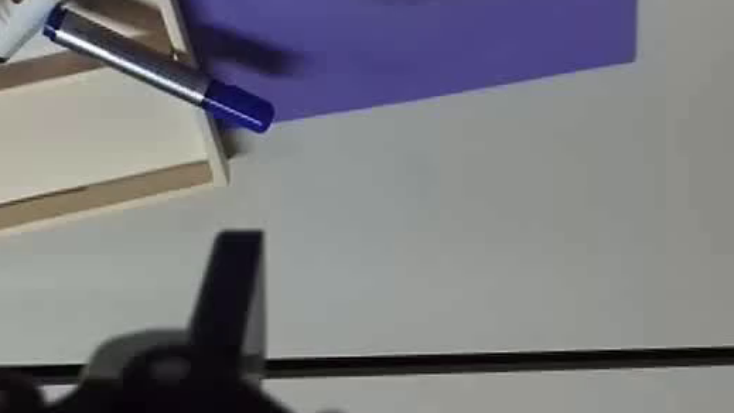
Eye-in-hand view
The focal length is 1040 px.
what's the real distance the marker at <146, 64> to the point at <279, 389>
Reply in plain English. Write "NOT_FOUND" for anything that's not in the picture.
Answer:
The Euclidean distance from the marker at <146, 64> to the point at <279, 389> measures 30.0 cm.
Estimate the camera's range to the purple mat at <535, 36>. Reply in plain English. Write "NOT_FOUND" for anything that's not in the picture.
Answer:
Measured from the camera, the purple mat at <535, 36> is 60.7 cm away.
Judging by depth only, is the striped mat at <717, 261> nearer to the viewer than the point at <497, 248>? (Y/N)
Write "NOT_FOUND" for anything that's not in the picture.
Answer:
NOT_FOUND
